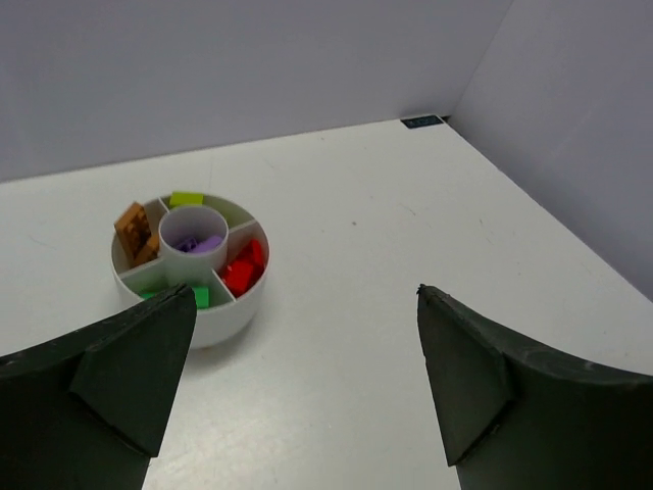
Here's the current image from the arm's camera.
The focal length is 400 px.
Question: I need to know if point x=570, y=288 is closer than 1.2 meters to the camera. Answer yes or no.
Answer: yes

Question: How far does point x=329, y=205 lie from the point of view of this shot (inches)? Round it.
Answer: 24 inches

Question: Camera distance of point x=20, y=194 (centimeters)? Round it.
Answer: 49 centimeters

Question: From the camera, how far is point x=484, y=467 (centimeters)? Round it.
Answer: 9 centimeters

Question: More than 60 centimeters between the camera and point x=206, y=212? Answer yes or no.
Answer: no

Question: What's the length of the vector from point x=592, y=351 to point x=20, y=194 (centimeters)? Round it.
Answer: 78 centimeters

